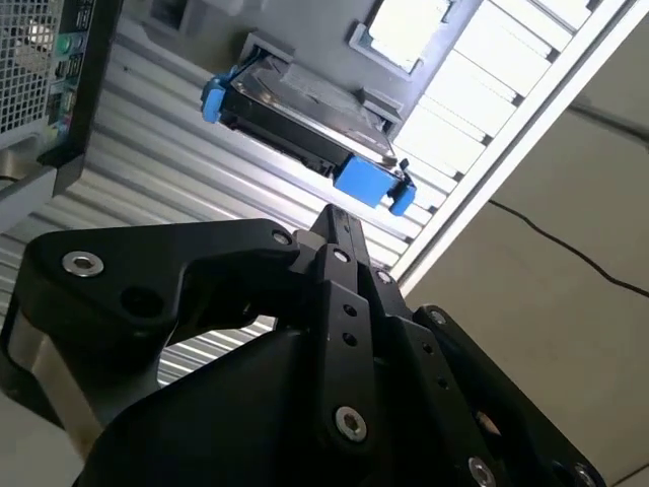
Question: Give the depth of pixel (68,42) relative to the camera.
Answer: 0.275 m

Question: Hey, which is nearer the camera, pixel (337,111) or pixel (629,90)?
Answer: Pixel (337,111)

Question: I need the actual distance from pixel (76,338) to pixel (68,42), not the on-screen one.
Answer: 0.294 m

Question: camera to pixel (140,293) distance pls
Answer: 0.072 m

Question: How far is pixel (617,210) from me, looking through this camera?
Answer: 1.286 m

